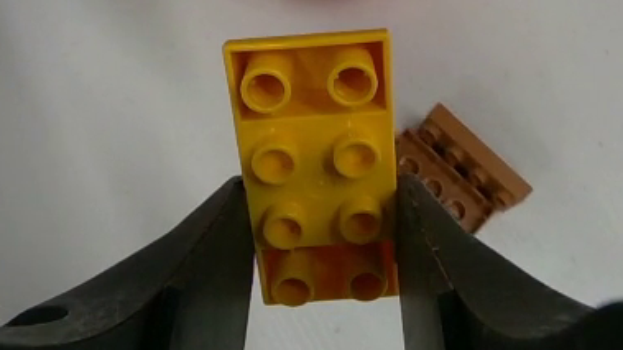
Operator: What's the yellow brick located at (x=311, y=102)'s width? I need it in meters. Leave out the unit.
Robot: 0.031
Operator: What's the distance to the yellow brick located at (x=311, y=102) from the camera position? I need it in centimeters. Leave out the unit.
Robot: 12.9
